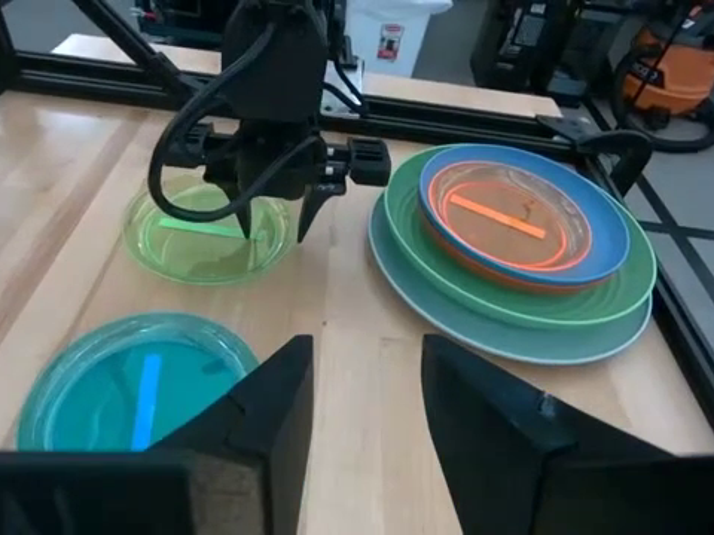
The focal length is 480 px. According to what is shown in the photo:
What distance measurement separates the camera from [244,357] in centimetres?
35.1

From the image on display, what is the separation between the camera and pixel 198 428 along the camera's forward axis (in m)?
0.06

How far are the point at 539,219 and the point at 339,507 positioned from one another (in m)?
0.32

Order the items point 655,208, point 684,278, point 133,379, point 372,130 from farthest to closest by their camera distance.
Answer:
point 655,208, point 684,278, point 372,130, point 133,379

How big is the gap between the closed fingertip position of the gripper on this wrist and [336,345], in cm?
27.4

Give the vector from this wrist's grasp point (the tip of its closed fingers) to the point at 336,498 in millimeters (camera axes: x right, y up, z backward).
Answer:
(-14, -124, -188)

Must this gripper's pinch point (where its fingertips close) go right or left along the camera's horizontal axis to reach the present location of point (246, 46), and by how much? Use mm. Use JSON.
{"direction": "left", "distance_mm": 64}

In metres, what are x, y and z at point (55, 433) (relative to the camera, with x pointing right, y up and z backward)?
(-0.192, -0.106, -0.291)

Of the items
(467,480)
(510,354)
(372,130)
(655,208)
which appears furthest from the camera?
(655,208)

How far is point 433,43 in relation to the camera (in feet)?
9.59

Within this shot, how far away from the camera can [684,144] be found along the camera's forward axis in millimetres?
2561

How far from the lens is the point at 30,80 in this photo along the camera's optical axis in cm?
55.7

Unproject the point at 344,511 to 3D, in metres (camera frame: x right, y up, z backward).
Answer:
(-0.008, -0.150, -0.293)

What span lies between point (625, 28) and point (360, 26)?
147.0cm

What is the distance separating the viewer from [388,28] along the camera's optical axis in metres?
2.15

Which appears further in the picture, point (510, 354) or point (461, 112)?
point (461, 112)

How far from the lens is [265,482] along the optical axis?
0.186ft

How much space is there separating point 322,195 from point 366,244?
0.09 metres

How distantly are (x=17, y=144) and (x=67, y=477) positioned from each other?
0.59 meters

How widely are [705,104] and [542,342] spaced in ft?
10.57

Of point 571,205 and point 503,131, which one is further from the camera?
point 503,131

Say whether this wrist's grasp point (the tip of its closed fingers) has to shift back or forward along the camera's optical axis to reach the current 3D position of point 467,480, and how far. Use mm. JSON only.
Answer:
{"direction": "back", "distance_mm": 27}

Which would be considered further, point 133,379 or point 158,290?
point 158,290

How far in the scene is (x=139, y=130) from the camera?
0.55m

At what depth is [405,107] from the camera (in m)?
0.63

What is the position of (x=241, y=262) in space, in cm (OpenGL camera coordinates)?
(-10.3, 0.5, -42.4)

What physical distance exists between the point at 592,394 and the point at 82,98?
2.087 feet
